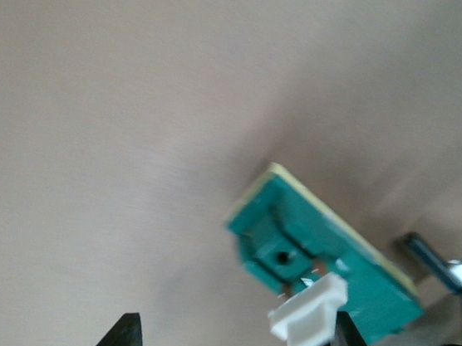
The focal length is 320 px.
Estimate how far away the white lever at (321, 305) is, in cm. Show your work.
True size ≈ 4.0 cm
Edges: (285, 341), (346, 281)
Size in pixels = √((346 − 285)² + (341 − 281)²) = 86 px
Depth = focal length × true size / size in pixels = 320 × 4.0 / 86 = 14.9 cm
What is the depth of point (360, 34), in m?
0.158
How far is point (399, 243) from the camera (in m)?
0.198
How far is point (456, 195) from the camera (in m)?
0.183
